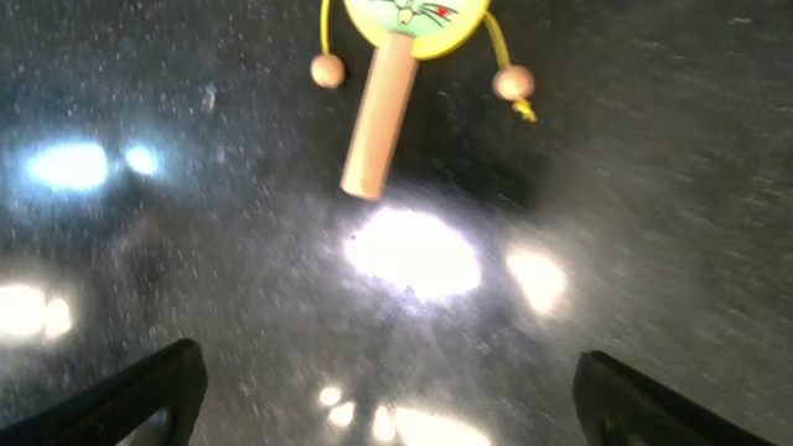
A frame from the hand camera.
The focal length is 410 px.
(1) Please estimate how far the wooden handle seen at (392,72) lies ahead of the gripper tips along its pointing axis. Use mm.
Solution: ~69 mm
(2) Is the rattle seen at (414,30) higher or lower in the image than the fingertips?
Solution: higher
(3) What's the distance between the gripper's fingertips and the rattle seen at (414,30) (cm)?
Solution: ~9.9 cm
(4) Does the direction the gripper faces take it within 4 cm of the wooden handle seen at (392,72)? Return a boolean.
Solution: false
